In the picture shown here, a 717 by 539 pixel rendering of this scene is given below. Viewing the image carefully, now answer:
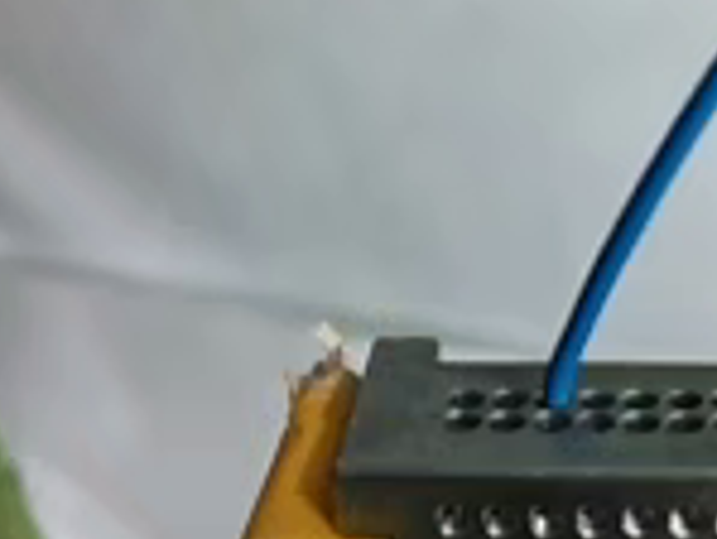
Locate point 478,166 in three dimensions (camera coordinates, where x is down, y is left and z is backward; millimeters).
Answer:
(-32, -37, -443)

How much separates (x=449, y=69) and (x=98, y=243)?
181 mm

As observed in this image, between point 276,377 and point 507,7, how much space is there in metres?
0.187

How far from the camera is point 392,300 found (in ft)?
1.616

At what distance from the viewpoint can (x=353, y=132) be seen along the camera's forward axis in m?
0.463

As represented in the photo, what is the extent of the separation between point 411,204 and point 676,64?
0.110m

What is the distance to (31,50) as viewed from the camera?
52.5cm

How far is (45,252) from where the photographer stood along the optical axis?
57.2 centimetres

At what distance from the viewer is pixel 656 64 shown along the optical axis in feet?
1.286

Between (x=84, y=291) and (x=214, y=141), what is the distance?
104mm

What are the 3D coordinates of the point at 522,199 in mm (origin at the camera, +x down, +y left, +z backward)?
(-21, -50, -440)

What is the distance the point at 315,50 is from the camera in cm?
45.5

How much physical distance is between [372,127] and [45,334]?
19.8 cm

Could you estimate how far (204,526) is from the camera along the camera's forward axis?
606 mm

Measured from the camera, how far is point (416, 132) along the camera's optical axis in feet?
1.475

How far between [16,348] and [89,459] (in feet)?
0.180

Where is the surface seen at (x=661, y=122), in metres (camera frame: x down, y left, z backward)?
(-0.041, -0.085, -0.399)

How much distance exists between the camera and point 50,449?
24.85 inches
